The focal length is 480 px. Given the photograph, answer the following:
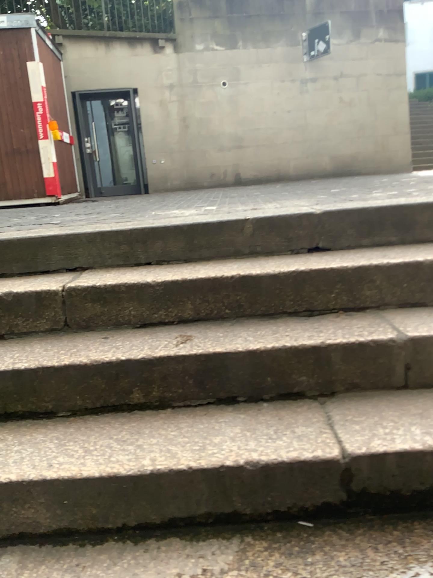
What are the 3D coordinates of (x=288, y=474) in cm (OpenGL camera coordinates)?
(18, -47, -117)

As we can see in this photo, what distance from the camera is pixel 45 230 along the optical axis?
6.55 ft

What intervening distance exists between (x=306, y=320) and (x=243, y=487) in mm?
655

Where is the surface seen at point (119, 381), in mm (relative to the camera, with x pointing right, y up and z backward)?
(-292, -301, -1454)

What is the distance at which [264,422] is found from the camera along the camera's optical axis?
1.34 meters

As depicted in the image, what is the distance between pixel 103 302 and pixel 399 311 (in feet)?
3.41

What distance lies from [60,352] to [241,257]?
2.65 feet

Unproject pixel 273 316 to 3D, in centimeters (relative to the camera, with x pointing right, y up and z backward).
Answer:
(21, -12, -173)

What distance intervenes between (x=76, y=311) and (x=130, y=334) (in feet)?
0.75

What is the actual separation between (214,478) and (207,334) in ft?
1.69

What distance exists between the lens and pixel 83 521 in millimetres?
1200

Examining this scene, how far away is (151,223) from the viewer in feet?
6.52

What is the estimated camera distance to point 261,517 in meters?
1.20

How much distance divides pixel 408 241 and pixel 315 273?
510 mm

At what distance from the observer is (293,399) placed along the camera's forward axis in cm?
146

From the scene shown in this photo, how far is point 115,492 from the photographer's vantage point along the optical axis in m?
1.18

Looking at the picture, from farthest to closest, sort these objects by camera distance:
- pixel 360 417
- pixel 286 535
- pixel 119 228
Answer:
pixel 119 228
pixel 360 417
pixel 286 535

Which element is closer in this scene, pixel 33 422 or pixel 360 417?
pixel 360 417

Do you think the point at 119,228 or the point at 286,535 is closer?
the point at 286,535

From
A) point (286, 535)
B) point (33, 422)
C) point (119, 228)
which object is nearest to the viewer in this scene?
point (286, 535)

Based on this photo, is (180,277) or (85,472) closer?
(85,472)

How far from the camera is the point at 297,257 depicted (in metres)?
1.85

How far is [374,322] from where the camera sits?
1574 millimetres
